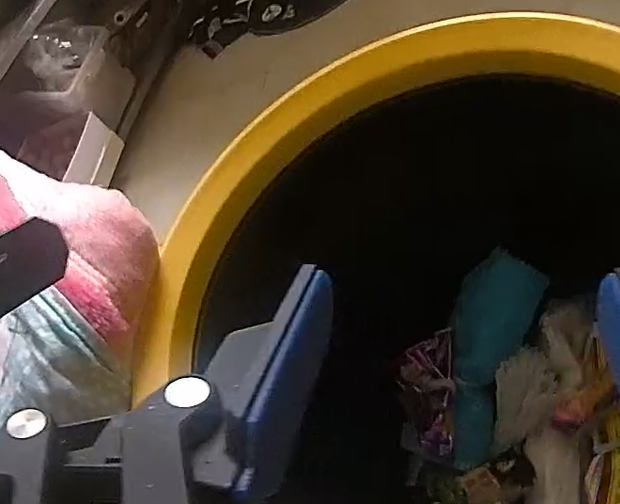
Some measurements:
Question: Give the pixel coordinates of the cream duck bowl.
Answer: No cream duck bowl visible.

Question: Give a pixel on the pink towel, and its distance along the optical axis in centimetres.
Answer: (x=100, y=239), 25 cm

